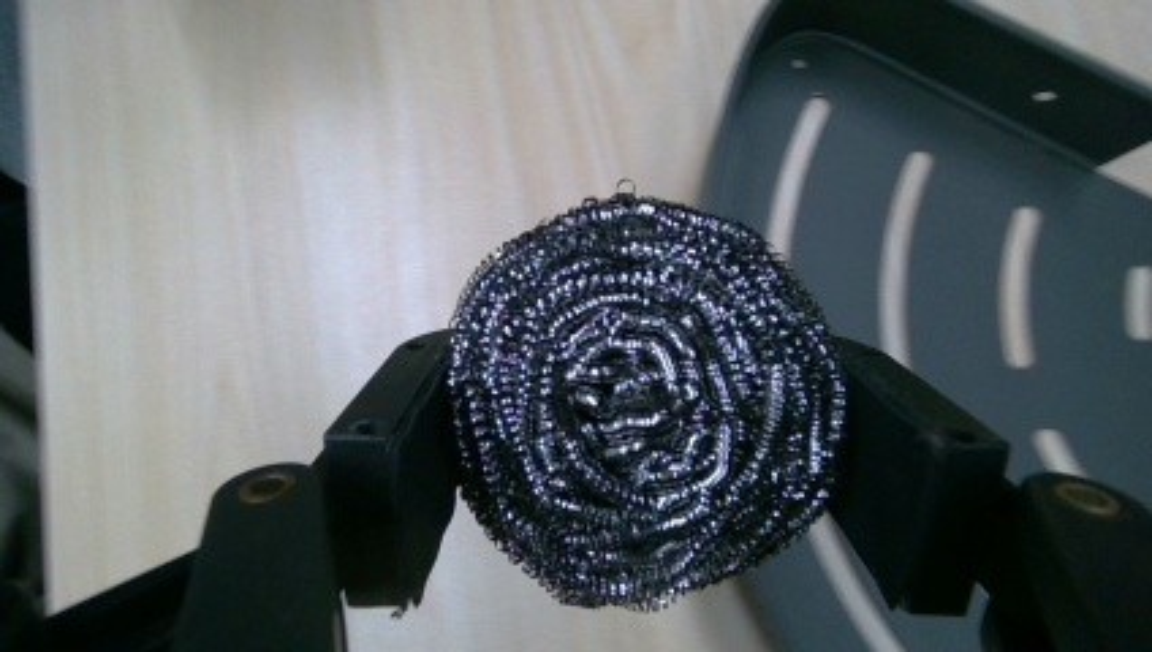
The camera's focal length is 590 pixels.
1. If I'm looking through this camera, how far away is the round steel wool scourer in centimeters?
6.4
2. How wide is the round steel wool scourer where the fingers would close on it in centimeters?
4.7
